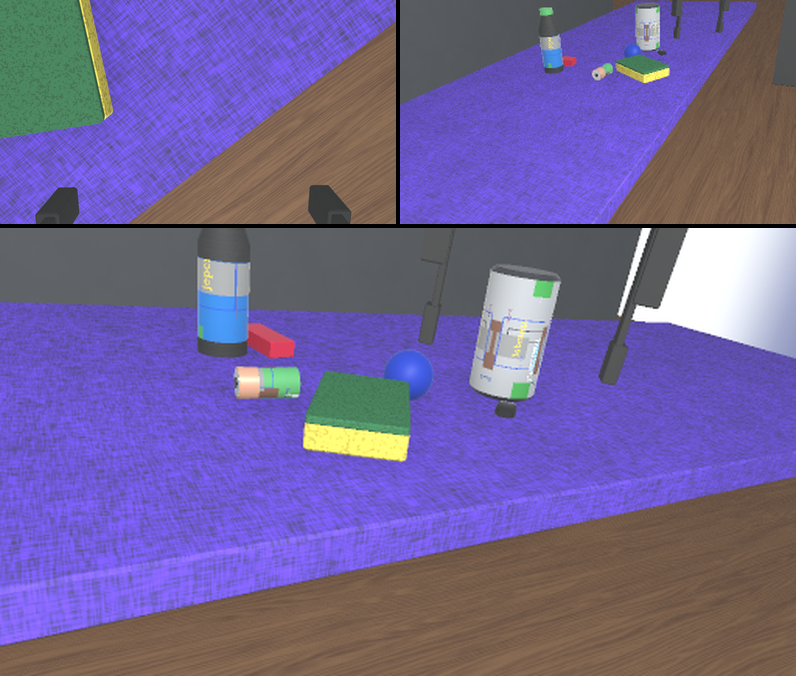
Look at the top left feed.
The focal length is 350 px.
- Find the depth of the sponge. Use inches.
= 8.2
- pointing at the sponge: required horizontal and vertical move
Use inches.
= 3.3 to the left, then 2.0 up
